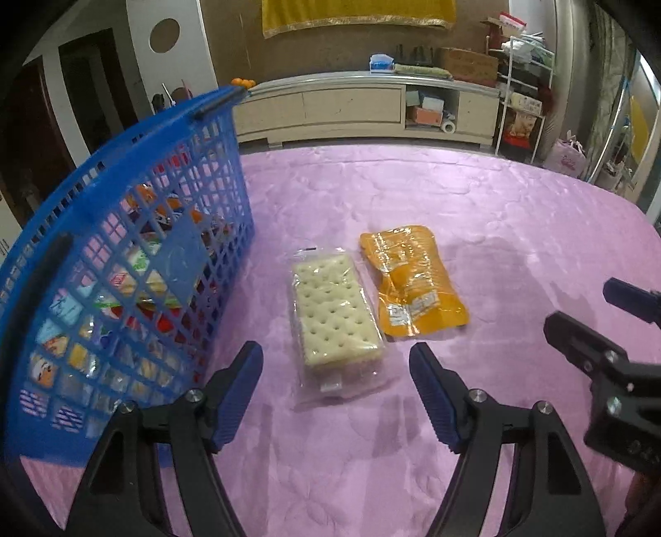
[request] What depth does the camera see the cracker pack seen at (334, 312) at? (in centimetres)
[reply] 13.6 centimetres.
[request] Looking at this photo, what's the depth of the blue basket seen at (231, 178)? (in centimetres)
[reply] 15.8 centimetres.
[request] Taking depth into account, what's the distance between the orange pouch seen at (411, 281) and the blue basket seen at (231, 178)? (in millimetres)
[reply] 142 millimetres.
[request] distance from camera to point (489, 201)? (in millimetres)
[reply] 217 millimetres.
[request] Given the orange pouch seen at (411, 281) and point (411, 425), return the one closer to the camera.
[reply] Point (411, 425).
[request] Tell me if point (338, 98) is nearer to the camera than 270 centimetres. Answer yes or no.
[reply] Yes.
